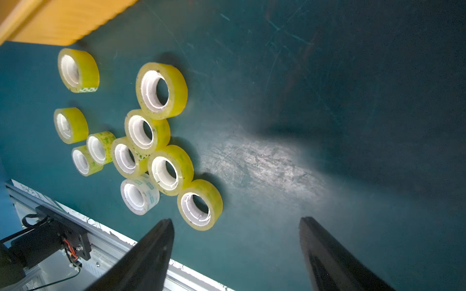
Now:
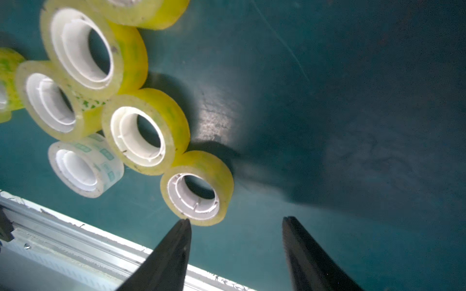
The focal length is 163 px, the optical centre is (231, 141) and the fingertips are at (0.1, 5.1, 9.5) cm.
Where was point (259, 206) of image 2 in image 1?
[241, 216]
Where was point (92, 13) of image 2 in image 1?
[145, 116]
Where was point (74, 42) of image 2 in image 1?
[137, 127]
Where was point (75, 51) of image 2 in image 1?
[137, 131]
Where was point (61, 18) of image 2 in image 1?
[133, 119]
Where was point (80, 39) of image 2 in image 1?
[140, 125]
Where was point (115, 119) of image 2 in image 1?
[154, 164]
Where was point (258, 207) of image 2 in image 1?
[240, 217]
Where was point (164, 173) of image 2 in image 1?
[179, 193]
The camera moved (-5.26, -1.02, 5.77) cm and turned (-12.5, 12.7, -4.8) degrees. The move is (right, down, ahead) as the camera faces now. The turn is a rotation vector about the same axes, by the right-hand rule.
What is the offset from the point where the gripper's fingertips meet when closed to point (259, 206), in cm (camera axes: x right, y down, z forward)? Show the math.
Match in image 1: (241, 216)
Lens distortion: small
With the camera's turn undone = (241, 216) rotated by (12.5, -12.7, 4.8) degrees = (201, 176)
Parallax in x = 201 - 259 = -58 px
Pixels from centre = 201 - 231 = -30 px
Depth = (focal length * move right - pixels from centre * move ahead) / parallax = (163 * (-5.26) - (-30) * 5.77) / (-58) = (-857.38 - (-173.1)) / (-58) = -684.28 / (-58) = 11.8 cm
Right of the camera ~ 2.0 cm
Down from the camera ~ 4.4 cm
Offset = (right, down, depth) - fingertips = (2.0, 4.4, 11.8) - (0.1, 5.1, 9.5) = (1.9, -0.7, 2.3) cm
If I closed now, would that point be between the fingertips? no
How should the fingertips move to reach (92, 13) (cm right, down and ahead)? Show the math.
Match in image 1: (145, 116)
Lens distortion: small, but non-square pixels can throw off triangulation
Estimated depth ~ 7.7 cm
Right of the camera ~ -6.6 cm
Down from the camera ~ -5.6 cm
Offset = (right, down, depth) - fingertips = (-6.6, -5.6, 7.7) - (0.1, 5.1, 9.5) = (-6.7, -10.7, -1.8) cm
If I closed now, would that point be between the fingertips? no
